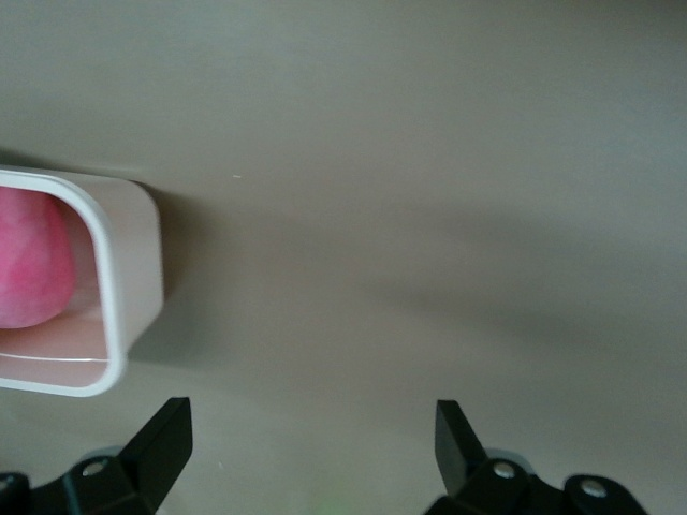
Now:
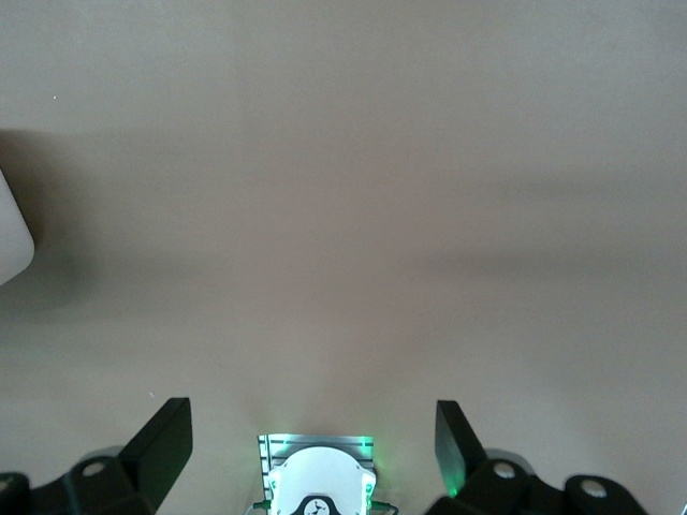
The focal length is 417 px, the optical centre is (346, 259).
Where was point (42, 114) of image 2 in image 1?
[222, 185]
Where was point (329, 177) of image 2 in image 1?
[484, 312]
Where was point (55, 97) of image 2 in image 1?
[241, 173]
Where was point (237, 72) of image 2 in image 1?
[432, 197]
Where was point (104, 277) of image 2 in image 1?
[221, 345]
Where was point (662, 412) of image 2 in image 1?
out of view
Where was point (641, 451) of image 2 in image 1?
out of view
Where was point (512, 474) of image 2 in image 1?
on the gripper
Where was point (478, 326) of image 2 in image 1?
hidden
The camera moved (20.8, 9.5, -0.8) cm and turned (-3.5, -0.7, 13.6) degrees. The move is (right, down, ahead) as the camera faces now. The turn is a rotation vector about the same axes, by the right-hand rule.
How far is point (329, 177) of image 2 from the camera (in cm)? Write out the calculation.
Same point in image 1: (484, 312)
Lens distortion: small
Without the rotation = (484, 312) rotated by (3.5, 0.7, -13.6) degrees = (495, 252)
Disparity in x = 495 - 329 = 166 px
Pixels from centre = 495 - 346 = 149 px
Depth = (focal length * move right - pixels from centre * move ahead) / disparity = (417 * 20.8 - 149 * (-0.8)) / 166 = (8673.6 - (-119.2)) / 166 = 8792.8 / 166 = 53.0 cm
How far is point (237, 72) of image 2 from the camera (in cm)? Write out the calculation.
Same point in image 1: (432, 197)
Lens distortion: small
Without the rotation = (432, 197) rotated by (3.5, 0.7, -13.6) degrees = (418, 151)
Disparity in x = 418 - 237 = 181 px
Pixels from centre = 418 - 346 = 72 px
Depth = (focal length * move right - pixels from centre * move ahead) / disparity = (417 * 20.8 - 72 * (-0.8)) / 181 = (8673.6 - (-57.6)) / 181 = 8731.2 / 181 = 48.2 cm
